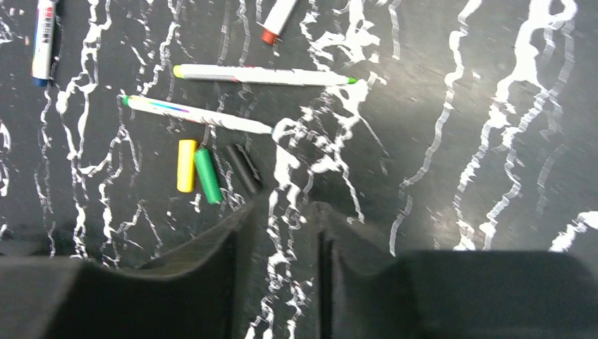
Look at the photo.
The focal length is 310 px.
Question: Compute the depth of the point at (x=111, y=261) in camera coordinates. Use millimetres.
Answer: 293 mm.

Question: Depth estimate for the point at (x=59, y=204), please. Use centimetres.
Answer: 30.0 cm.

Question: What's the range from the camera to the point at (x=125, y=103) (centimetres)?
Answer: 25.2 cm.

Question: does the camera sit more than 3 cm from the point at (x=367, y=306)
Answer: Yep.

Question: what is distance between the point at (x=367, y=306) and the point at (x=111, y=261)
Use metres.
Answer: 0.316 m.

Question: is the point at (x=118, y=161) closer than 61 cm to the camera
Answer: Yep.

